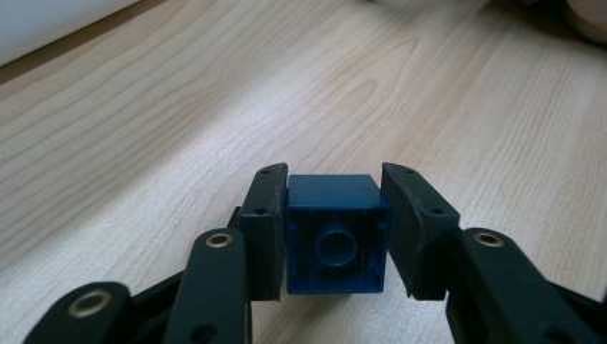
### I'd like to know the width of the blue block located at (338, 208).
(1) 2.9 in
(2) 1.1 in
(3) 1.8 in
(2) 1.1 in

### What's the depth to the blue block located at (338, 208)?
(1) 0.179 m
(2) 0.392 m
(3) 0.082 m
(3) 0.082 m

